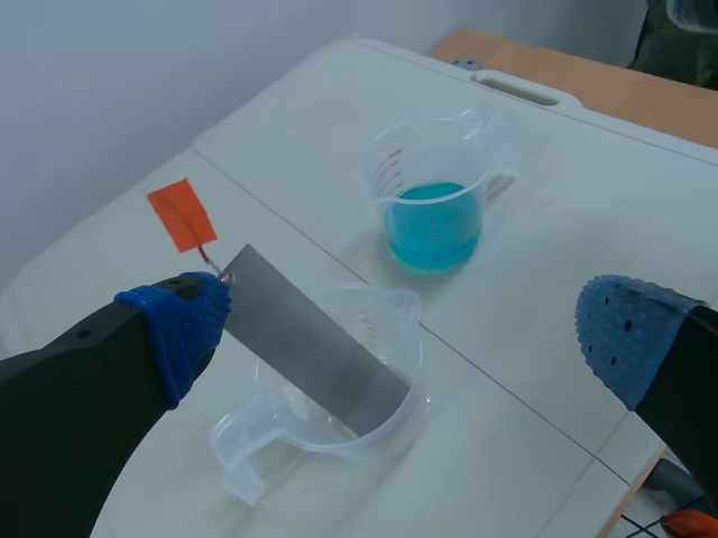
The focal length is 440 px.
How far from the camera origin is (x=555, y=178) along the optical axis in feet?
1.235

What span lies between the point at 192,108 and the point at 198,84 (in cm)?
3.4

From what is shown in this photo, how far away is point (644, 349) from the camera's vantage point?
8.6cm

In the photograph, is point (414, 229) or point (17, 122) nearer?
point (414, 229)

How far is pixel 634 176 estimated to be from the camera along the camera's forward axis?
1.173ft

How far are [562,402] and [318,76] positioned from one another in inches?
18.77

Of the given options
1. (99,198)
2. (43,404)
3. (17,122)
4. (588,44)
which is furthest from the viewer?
(588,44)

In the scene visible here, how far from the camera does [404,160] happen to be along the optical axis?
355 millimetres

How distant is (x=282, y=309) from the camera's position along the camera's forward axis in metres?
0.249

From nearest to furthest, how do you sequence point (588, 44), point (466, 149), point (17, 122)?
point (466, 149) < point (17, 122) < point (588, 44)

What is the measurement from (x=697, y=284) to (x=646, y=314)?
0.270 metres

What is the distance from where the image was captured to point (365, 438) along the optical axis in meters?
0.210

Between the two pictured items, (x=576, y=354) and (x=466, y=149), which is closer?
(x=576, y=354)

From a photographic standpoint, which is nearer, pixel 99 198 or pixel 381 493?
pixel 381 493

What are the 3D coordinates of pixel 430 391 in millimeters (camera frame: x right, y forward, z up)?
(45, 298, -77)

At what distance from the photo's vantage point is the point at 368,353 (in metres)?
0.274

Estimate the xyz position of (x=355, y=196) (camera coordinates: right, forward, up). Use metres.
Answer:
(-0.007, 0.422, 0.078)

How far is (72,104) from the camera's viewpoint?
0.546 metres

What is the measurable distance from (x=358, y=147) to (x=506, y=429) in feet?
1.031

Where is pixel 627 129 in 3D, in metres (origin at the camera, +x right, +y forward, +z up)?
(0.236, 0.389, 0.133)

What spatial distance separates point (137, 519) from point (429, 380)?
21.7 cm

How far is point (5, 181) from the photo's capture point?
21.17 inches

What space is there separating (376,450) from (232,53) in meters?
0.612
